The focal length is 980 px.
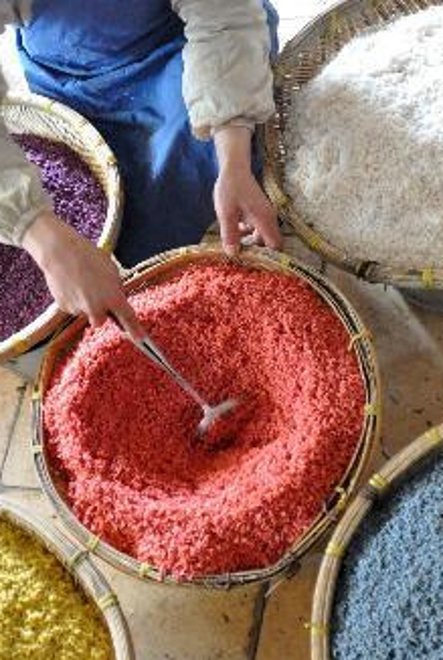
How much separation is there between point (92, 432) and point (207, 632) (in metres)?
0.41

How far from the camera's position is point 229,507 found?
1240 millimetres

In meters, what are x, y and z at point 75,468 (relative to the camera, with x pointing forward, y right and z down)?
(1.32, -0.19, 0.18)

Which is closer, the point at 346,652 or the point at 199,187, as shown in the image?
the point at 346,652

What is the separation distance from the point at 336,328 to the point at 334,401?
0.12 meters

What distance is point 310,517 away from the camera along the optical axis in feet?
4.03

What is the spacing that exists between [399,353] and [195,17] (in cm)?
66

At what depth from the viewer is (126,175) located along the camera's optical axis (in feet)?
5.33

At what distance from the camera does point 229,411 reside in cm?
138

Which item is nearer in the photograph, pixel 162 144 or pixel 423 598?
pixel 423 598

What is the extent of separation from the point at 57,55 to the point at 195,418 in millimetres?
649

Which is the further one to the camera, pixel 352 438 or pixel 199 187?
pixel 199 187

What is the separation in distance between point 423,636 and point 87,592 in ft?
1.46

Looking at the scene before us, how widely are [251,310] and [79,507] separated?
13.9 inches

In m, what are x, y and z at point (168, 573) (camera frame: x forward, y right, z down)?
(1.22, -0.06, 0.30)

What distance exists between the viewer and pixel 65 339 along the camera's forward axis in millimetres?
1435

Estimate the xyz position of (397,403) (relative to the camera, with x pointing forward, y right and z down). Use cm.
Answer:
(163, 29, 12)

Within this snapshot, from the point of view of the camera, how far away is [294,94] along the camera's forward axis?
1.50 m

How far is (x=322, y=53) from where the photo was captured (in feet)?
5.19

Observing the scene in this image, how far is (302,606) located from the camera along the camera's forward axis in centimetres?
152

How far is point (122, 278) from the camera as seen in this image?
1.46 m
